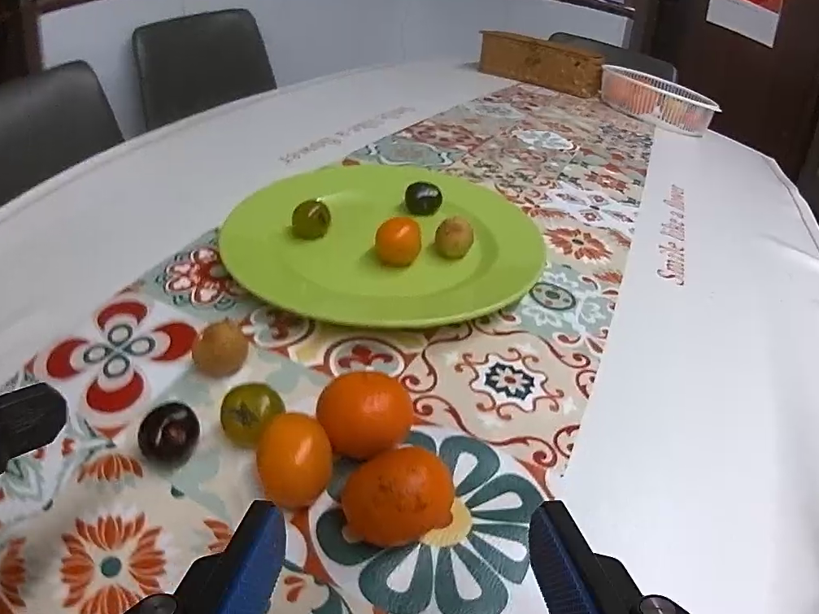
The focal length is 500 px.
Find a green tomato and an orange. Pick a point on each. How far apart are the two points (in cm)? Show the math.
Green tomato: at (247, 406), depth ≈ 20.3 cm
Orange: at (365, 410), depth ≈ 19.6 cm
Offset across the image ≈ 5.1 cm
Depth offset = 20.3 - 19.6 = 0.7 cm
Straight-line distance = √(offset across the image² + depth offset²) = √(5.1² + 0.7²) = 5.1 cm
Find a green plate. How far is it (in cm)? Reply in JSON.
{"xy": [333, 278], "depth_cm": 30.6}
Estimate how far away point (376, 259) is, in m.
0.325
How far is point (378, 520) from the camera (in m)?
0.168
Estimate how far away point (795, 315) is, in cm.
35.0
